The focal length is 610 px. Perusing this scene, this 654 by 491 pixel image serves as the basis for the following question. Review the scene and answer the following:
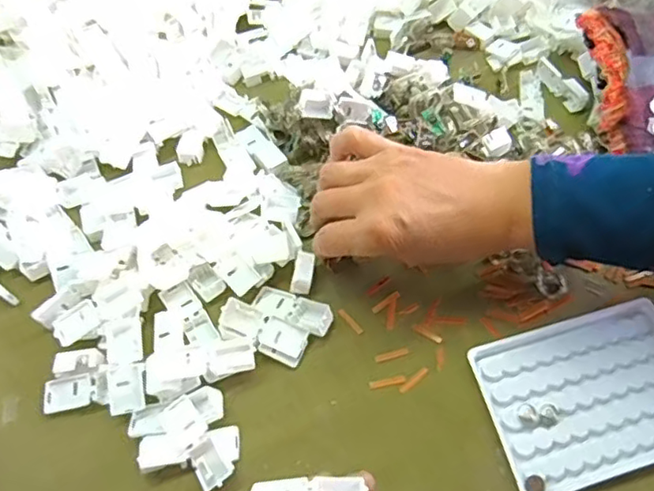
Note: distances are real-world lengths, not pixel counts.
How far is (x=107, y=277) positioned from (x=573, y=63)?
0.411 m

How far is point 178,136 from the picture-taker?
1.606ft

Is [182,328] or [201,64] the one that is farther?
[201,64]

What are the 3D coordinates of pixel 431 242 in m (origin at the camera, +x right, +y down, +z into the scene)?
(0.060, -0.002, 0.342)

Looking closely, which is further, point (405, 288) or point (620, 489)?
point (405, 288)

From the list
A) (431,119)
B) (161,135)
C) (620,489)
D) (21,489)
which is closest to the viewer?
(620,489)

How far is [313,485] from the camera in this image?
307 mm

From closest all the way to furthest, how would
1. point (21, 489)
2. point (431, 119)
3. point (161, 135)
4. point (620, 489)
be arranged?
point (620, 489), point (21, 489), point (431, 119), point (161, 135)

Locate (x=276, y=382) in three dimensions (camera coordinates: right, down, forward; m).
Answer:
(-0.030, 0.084, 0.386)

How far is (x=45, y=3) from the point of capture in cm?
50.1

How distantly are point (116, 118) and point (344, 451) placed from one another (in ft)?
1.006

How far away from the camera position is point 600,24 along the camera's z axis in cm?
44.5

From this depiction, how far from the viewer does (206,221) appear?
43.7 centimetres

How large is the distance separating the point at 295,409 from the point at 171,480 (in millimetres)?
79

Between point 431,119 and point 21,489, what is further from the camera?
point 431,119

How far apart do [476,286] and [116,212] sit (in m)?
0.262

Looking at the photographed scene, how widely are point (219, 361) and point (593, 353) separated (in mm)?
233

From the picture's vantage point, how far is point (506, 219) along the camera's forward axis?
341mm

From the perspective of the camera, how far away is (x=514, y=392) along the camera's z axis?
0.365 m

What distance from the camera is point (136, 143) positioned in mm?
484

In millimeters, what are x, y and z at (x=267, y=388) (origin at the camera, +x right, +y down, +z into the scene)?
(-35, 87, 385)

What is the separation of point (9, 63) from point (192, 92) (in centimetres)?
14.1

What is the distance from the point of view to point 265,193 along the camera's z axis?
1.480ft
